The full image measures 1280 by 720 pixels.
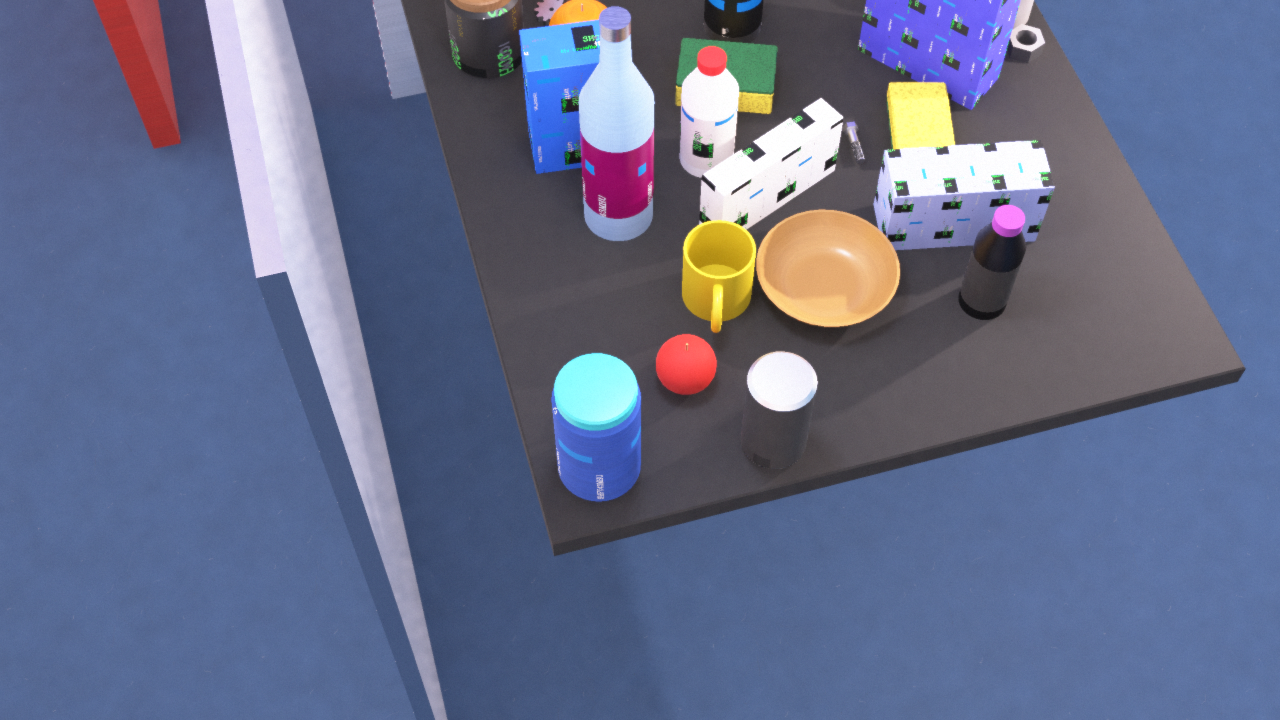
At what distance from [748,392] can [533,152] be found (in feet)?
1.436

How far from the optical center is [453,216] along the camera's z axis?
2.730 m

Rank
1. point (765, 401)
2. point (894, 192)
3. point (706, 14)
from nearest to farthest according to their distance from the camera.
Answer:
point (765, 401) < point (894, 192) < point (706, 14)

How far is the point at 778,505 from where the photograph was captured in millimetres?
2430

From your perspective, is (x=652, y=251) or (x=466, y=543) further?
(x=466, y=543)

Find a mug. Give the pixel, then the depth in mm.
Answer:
(718, 258), 1667 mm

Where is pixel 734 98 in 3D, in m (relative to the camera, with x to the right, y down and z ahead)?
(0.101, -0.278, 1.656)

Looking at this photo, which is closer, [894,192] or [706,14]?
[894,192]

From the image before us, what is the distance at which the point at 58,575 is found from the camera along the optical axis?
2367 millimetres

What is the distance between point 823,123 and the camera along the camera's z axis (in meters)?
1.669

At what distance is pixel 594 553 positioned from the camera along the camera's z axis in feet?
7.828

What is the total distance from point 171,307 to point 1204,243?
1776mm

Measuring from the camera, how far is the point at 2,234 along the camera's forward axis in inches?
106.66

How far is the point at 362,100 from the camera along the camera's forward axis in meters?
2.873

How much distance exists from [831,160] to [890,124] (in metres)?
0.100

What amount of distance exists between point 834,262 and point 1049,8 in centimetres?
154.9

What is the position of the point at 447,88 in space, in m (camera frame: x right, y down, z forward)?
(-0.225, -0.317, 1.816)

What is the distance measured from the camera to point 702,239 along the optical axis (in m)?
1.632
